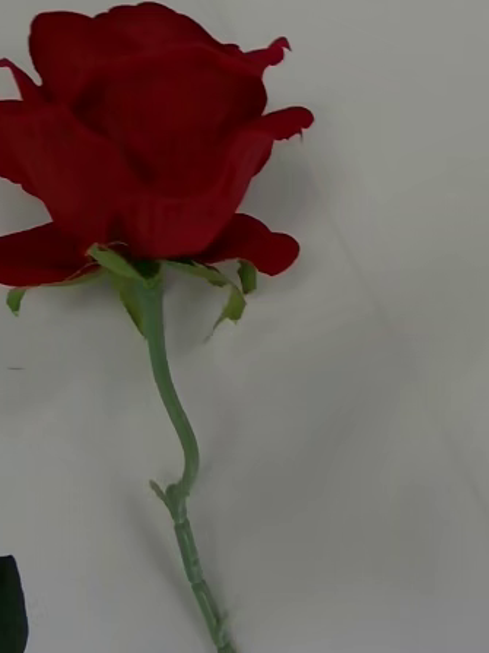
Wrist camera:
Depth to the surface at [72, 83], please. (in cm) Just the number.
12.4
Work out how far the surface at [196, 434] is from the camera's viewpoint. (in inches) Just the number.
8.2
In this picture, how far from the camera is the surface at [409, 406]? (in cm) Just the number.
23.3
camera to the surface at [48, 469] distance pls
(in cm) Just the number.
19.6
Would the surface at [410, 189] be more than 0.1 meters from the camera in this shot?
yep
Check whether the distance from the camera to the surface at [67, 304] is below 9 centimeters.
nope
